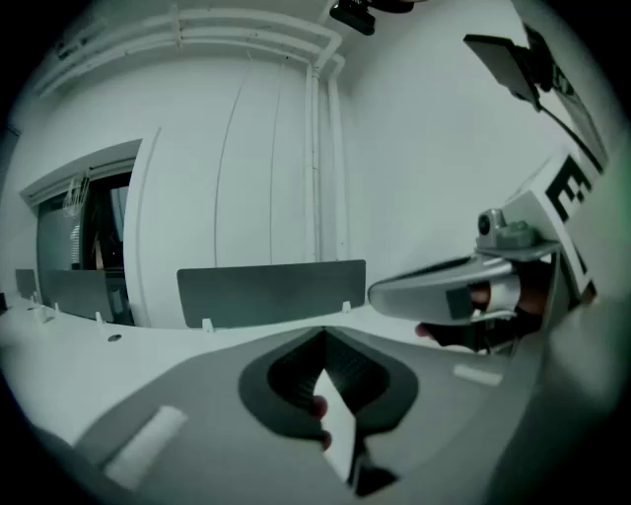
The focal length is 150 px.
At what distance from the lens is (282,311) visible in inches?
22.51

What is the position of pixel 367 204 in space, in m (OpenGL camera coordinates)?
(0.299, 0.289, -0.839)

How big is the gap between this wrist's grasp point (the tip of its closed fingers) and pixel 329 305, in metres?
0.577

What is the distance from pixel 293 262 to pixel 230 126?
34.54 inches

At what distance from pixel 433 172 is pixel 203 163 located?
111.4 centimetres

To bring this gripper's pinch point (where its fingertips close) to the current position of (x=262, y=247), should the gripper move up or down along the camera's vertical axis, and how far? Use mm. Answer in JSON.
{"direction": "up", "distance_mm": 86}

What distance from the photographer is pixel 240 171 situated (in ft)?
2.227

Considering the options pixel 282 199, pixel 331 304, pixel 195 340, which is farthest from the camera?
pixel 282 199

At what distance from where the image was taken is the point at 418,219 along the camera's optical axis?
60.5 cm

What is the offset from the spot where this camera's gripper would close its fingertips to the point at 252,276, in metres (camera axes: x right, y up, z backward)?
(-0.244, -0.033, -0.407)

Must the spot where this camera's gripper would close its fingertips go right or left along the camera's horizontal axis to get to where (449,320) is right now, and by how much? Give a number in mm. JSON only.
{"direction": "right", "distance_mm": 77}

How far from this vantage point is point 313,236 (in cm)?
83.4

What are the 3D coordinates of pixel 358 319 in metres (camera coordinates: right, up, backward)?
(0.182, -0.293, -0.615)

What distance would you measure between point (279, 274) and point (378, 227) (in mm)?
577

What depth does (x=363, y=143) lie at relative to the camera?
2.747 feet

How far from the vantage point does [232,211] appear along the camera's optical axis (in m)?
0.685

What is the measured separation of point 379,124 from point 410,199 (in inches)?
22.31

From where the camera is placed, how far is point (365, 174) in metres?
0.843

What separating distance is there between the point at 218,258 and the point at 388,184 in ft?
3.201

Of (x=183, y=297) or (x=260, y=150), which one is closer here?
(x=183, y=297)

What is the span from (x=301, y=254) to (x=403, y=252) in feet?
1.824

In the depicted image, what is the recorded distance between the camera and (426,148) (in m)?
0.534

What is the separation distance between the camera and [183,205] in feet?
1.851

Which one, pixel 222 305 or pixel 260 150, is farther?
pixel 260 150

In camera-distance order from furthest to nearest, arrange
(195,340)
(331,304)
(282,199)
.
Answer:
(282,199)
(331,304)
(195,340)

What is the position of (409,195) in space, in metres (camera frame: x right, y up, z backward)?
(0.452, 0.281, -0.634)

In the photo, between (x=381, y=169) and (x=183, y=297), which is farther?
(x=381, y=169)
